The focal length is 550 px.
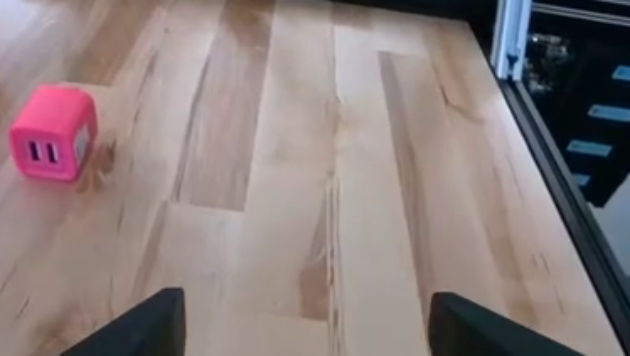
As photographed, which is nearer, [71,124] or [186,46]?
[71,124]

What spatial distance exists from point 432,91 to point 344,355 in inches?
10.06

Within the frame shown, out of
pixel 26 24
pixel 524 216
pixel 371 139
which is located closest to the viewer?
pixel 524 216

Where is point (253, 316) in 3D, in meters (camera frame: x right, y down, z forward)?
(-0.027, 0.061, 0.237)

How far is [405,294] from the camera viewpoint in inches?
10.43

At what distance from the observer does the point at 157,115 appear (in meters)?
0.342

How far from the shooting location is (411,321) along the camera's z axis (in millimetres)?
253

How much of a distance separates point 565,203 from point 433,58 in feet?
0.598

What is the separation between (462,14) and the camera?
1.789 ft

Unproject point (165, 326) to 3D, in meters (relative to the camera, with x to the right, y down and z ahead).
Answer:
(-0.024, 0.024, 0.085)

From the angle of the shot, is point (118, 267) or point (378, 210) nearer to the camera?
point (118, 267)

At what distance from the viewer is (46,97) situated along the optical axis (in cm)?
28.0

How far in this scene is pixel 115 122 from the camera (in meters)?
0.329

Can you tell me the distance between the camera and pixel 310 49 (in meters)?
0.450

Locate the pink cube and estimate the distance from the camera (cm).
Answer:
(54, 135), 26.2 cm

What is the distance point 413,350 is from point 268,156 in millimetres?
146

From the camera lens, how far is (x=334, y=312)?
248 mm

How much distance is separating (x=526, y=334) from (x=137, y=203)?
231mm
